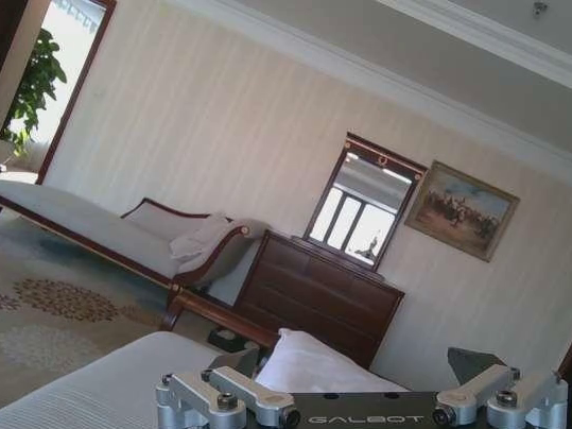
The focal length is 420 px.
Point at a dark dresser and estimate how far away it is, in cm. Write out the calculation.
Pixel: (301, 289)
Edges: (251, 268), (384, 332)
Apparent size = √((384 − 251)² + (332 − 268)²) = 148 px
Real size ≈ 112.5 cm
Distance from the camera = focal length × real size ÷ apparent size = 420 × 112.5 ÷ 148 = 319.3 cm
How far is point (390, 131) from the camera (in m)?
3.58
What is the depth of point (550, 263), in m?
3.58
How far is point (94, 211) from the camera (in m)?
3.36
